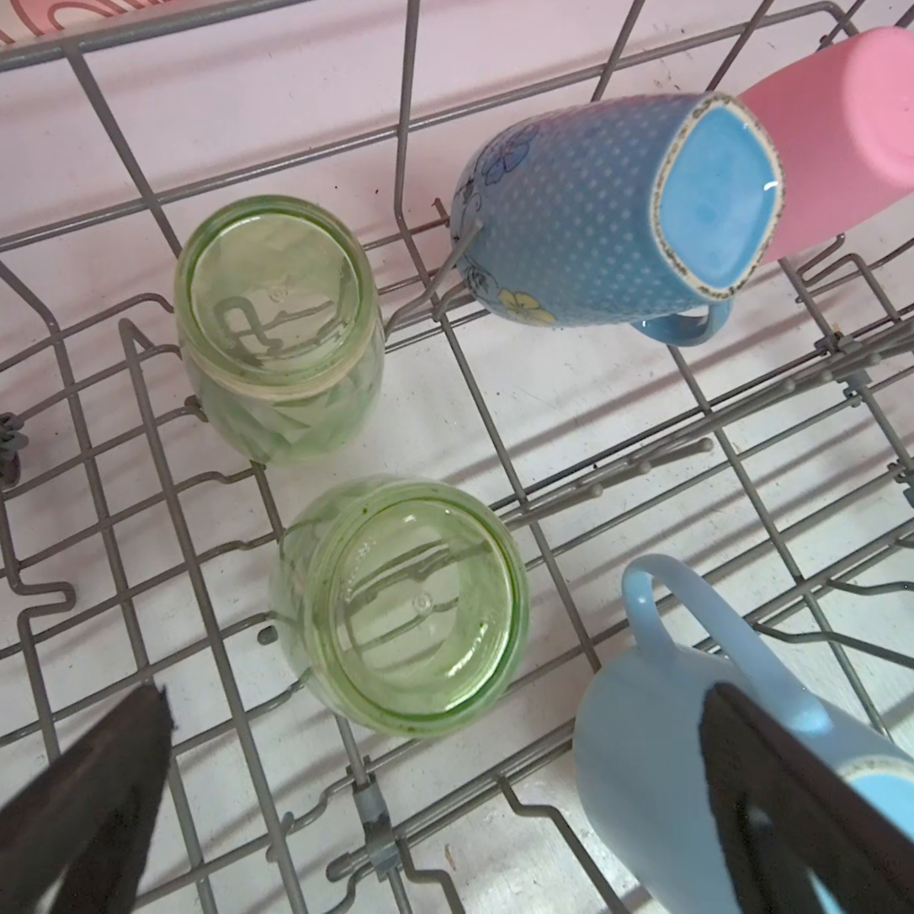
Question: If the robot shifts sideways to the camera's left, does it go toward or away from the light blue mug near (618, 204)?
(A) toward
(B) away from
Answer: (B)

Question: Which border of the image, right or left, is farther from the opaque pink cup?
(A) right
(B) left
Answer: (B)

Question: If the photo were rotated 180 degrees, which side of the light blue mug would the opaque pink cup be on, left or right?
(A) left
(B) right
Answer: (A)

